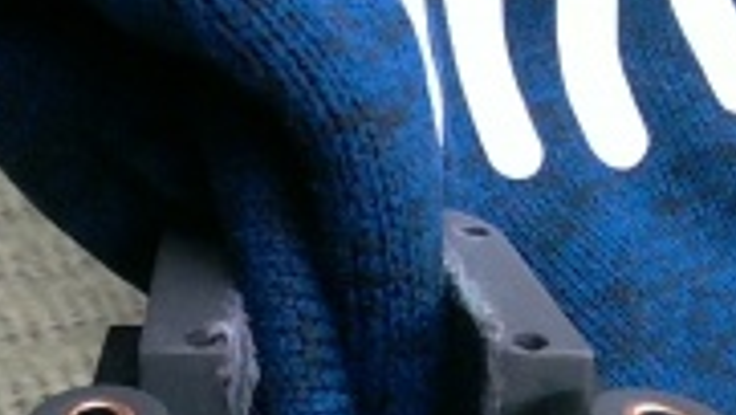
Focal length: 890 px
<question>Does the spot at pixel 681,75 lie farther from the camera than the spot at pixel 205,115? Answer in JSON.</question>
<answer>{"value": true}</answer>
<question>Determine the distance from the spot at pixel 660,286 to the spot at pixel 534,22. Answer in mm. Answer in JSON.</question>
<answer>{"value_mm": 46}</answer>
<question>Of the spot at pixel 185,356 and the spot at pixel 660,286, which is a longer way from the camera? Answer in JSON.</question>
<answer>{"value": "spot at pixel 660,286"}</answer>
<question>How far does the spot at pixel 538,176 lie from the point of view of this shot (mm)? Answer in JSON.</question>
<answer>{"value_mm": 137}</answer>
<question>What's the 3D distance the spot at pixel 595,323 to the spot at pixel 538,176 (mm)? Answer in JSON.</question>
<answer>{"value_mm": 23}</answer>
<question>Report the depth value at the spot at pixel 534,22. Answer in mm. Answer in JSON.</question>
<answer>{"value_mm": 143}</answer>
<question>How far off is the spot at pixel 595,323 from whoever took this picture (mm)? Answer in JSON.</question>
<answer>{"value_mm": 135}</answer>
<question>In the actual world, the spot at pixel 185,356 is how far from the spot at pixel 205,115 (mm)? Answer in JSON.</question>
<answer>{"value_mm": 27}</answer>
